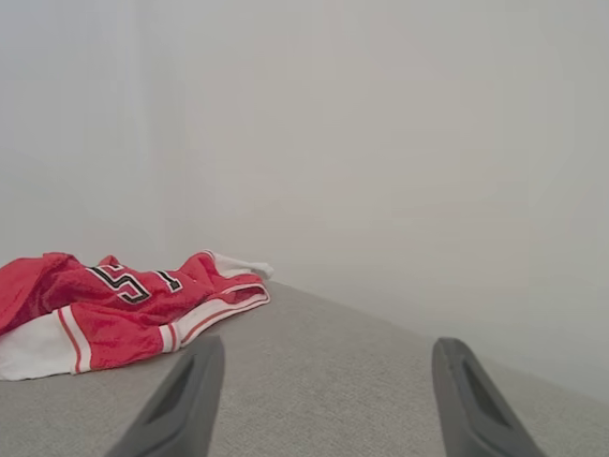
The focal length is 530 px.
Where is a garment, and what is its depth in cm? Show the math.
Location: (58, 315)
Edge pixels: (76, 260), (89, 370)
Span in the image = sqrt((89 - 76)**2 + (370 - 260)**2) = 111 px
True span ~ 10.3 cm
Distance = focal length * true span / span in the image = 530 * 10.3 / 111 = 49.2 cm
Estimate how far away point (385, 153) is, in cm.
67.7
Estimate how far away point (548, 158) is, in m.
0.550
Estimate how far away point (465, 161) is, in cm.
61.0
